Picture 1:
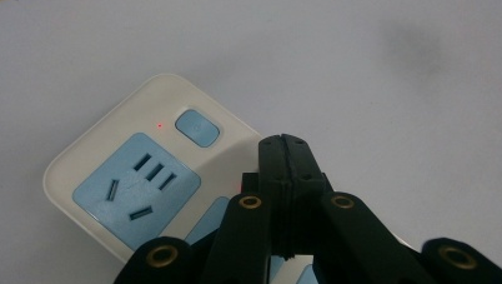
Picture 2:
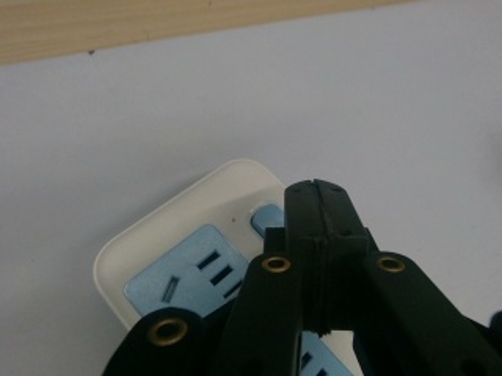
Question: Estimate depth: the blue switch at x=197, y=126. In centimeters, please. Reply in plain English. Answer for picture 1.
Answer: The z-distance from the camera to the blue switch at x=197, y=126 is 11.5 centimetres.

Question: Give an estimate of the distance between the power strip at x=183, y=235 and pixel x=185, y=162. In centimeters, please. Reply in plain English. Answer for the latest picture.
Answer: The distance from the power strip at x=183, y=235 to pixel x=185, y=162 is 5.6 centimetres.

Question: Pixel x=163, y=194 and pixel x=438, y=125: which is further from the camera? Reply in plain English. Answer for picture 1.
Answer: Between pixel x=438, y=125 and pixel x=163, y=194, the one that lies farther from the camera is pixel x=438, y=125.

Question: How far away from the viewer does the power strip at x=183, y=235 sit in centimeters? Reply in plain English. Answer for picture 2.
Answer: The camera sees the power strip at x=183, y=235 at a depth of 11.4 centimetres.

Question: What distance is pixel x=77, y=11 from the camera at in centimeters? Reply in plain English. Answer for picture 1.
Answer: From where the picture was taken, pixel x=77, y=11 is about 16.1 centimetres away.

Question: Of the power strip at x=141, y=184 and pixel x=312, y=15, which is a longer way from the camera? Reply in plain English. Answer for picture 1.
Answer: Between the power strip at x=141, y=184 and pixel x=312, y=15, the one lying at greater depth is pixel x=312, y=15.

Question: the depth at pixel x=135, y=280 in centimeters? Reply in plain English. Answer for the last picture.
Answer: Looking through the camera, pixel x=135, y=280 is about 10.4 centimetres away.

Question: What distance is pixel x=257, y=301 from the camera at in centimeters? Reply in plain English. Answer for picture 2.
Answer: Seen from the camera, pixel x=257, y=301 lies at a depth of 6.1 centimetres.

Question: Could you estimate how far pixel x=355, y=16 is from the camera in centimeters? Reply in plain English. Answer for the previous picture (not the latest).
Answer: From where the picture was taken, pixel x=355, y=16 is about 20.0 centimetres away.

